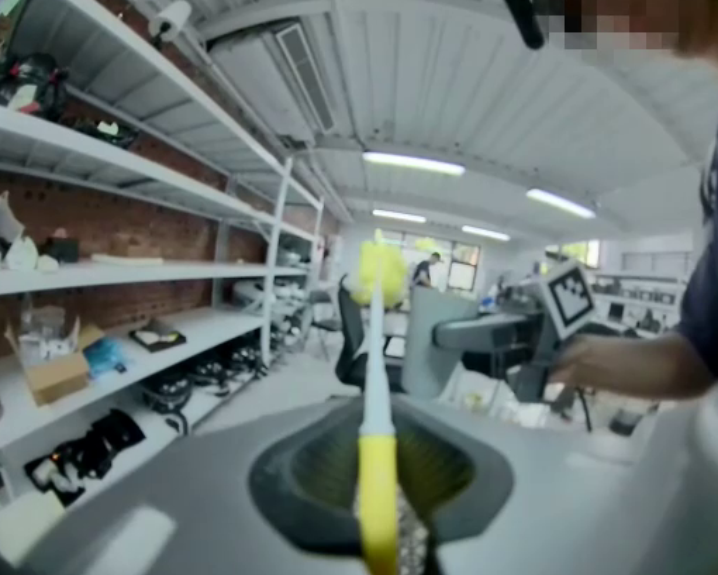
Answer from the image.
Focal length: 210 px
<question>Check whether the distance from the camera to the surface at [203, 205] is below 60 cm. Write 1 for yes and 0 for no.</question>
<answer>0</answer>
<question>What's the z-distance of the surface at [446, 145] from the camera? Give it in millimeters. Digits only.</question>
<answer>2291</answer>
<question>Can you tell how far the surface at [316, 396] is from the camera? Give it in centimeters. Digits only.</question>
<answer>168.6</answer>
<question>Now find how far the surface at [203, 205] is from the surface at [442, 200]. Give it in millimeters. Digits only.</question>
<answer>4351</answer>
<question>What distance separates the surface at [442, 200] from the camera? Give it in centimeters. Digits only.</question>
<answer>422.6</answer>
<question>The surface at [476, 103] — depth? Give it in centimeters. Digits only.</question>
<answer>145.7</answer>
